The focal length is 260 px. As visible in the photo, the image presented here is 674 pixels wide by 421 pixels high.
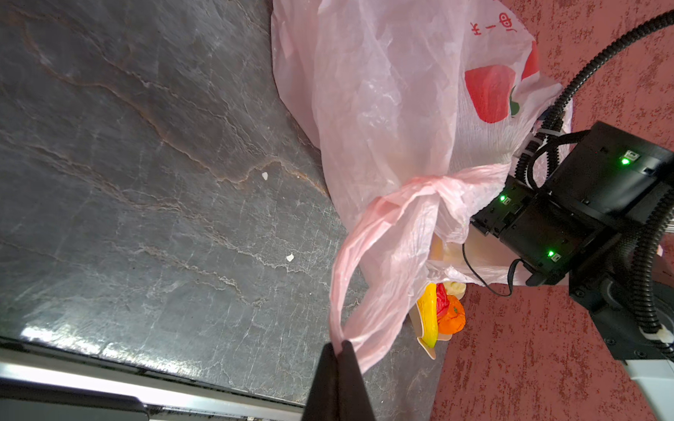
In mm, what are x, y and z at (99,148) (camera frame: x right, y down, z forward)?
(-130, -32, 142)

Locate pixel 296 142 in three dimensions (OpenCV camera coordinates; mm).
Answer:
(-39, -61, 248)

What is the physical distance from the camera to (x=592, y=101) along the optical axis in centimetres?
58.0

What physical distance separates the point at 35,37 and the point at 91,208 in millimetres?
78

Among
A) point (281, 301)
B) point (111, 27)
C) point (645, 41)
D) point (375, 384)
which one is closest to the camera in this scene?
point (111, 27)

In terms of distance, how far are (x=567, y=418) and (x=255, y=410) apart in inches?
31.48

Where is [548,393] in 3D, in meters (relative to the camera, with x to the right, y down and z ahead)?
(0.542, 0.437, 0.664)

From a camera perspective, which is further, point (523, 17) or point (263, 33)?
point (523, 17)

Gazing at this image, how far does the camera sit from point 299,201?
258mm

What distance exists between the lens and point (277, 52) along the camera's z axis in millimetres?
216

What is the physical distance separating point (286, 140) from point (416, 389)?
1.989ft

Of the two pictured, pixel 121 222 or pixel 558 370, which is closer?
pixel 121 222

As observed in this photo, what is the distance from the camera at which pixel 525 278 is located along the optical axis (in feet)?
0.81

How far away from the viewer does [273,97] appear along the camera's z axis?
0.729 ft

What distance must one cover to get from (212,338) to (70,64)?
0.18 metres

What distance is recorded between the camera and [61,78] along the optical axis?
128mm

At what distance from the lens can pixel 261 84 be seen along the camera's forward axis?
21.3 centimetres

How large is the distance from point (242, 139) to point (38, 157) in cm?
11.0

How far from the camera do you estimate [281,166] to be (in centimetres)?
23.7

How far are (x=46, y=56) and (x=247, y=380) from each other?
0.24 meters

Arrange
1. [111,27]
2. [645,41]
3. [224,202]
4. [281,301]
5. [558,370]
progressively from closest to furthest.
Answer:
[111,27] → [224,202] → [281,301] → [645,41] → [558,370]

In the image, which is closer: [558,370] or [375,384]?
[375,384]

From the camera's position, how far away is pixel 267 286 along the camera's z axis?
0.24 meters
